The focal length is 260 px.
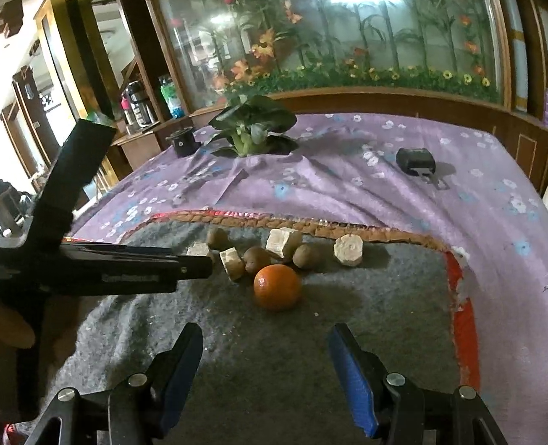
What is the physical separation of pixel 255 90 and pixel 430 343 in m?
1.443

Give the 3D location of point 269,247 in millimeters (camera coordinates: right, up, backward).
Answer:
(-3, -20, -215)

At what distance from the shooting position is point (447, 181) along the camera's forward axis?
0.293 m

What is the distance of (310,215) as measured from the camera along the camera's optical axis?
274 millimetres

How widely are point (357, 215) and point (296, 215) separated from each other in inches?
2.51

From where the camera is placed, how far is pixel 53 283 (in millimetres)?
92

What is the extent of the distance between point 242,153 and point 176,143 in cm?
22.7

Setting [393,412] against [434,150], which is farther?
[434,150]

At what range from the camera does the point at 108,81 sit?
1712 millimetres

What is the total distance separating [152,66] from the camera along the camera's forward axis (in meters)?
1.388

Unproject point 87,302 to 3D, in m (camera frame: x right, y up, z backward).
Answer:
(-0.216, -0.084, -0.232)

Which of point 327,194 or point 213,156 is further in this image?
point 213,156

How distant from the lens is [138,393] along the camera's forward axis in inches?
2.20

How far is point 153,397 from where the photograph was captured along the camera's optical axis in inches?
2.22

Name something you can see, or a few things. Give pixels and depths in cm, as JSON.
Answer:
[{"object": "orange", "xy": [276, 287], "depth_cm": 17.1}, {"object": "leafy green vegetable", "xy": [251, 126], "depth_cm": 40.9}, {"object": "purple flowered cloth", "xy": [344, 183], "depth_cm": 31.6}, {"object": "black cylinder", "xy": [184, 141], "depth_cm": 58.2}, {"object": "grey mat", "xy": [344, 313], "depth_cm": 17.2}]

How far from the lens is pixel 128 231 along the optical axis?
35.9 cm

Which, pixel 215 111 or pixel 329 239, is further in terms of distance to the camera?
pixel 215 111

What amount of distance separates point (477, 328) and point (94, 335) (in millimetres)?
330
